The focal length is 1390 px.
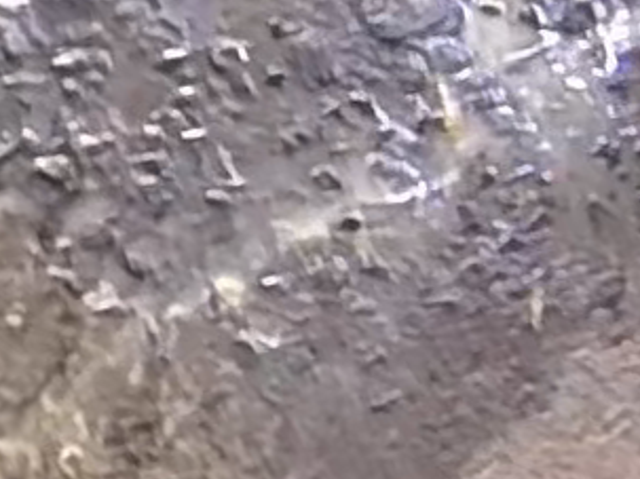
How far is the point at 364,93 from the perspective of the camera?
1021 millimetres

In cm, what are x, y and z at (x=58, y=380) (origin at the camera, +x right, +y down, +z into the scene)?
(-17.6, 9.6, 94.3)

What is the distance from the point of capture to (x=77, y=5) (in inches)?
41.53

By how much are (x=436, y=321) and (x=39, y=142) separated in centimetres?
31.2

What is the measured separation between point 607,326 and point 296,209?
0.764 feet

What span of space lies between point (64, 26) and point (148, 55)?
67 millimetres

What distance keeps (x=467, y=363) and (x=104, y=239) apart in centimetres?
26.9

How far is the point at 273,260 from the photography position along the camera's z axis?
3.206 feet

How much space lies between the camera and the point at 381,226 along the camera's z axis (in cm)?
98.3

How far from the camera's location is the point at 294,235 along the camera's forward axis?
38.76 inches

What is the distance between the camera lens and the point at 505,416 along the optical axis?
92.9 cm

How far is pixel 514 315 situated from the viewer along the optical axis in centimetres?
95.9

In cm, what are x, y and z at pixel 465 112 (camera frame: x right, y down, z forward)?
(10.7, -9.2, 101.5)

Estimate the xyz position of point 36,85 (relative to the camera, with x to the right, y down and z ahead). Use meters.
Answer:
(-0.206, -0.112, 1.029)

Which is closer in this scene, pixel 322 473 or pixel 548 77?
pixel 322 473

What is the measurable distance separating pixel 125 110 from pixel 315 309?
206 millimetres

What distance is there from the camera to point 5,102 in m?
1.021

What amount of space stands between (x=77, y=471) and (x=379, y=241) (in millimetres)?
260

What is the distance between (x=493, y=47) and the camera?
1042mm
